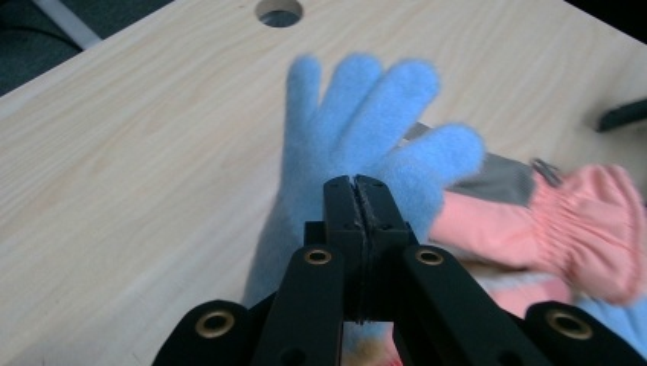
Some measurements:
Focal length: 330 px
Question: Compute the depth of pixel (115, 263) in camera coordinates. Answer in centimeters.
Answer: 22.5 centimeters

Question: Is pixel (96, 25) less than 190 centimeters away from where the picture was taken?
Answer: yes

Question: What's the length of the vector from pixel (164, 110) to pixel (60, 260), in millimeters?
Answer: 134 millimeters

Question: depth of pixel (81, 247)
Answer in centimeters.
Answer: 22.7 centimeters

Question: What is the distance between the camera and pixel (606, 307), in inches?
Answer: 8.8 inches

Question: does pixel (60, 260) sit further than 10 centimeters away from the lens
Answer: yes

